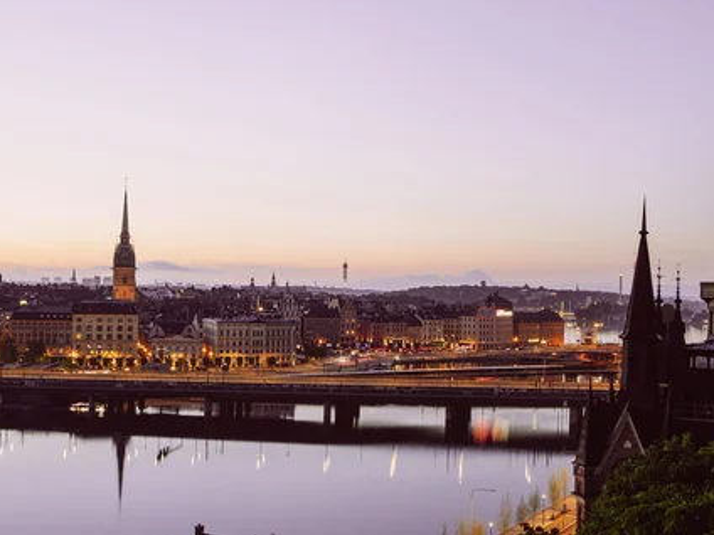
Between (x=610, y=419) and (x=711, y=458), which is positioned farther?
(x=610, y=419)

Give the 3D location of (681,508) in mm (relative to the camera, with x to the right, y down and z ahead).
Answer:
(6120, 4561, 20617)

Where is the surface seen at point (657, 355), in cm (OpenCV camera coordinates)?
(1117, 328, 4074)

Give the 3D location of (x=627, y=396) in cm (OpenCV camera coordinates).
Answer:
(984, 469, 3989)

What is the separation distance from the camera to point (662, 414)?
39.3m

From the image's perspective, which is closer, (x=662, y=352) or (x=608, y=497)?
(x=608, y=497)

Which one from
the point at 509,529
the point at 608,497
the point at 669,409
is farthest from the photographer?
the point at 509,529

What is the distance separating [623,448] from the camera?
3877 centimetres

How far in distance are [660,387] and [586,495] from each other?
500 cm

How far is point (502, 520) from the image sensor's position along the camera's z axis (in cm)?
5301

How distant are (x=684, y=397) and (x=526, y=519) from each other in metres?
15.6

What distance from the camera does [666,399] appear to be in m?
39.9

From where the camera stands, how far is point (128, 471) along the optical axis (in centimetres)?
7454

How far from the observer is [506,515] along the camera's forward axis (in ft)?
175

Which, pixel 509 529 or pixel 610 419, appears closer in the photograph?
pixel 610 419

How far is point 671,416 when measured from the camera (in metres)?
39.2

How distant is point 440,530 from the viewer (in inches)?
2213

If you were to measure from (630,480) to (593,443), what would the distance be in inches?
553

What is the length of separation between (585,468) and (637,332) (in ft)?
18.0

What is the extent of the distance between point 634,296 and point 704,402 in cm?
463

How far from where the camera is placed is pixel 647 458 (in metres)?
27.5

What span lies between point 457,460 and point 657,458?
2095 inches

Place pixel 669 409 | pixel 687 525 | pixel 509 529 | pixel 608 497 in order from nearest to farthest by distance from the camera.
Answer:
pixel 687 525 → pixel 608 497 → pixel 669 409 → pixel 509 529
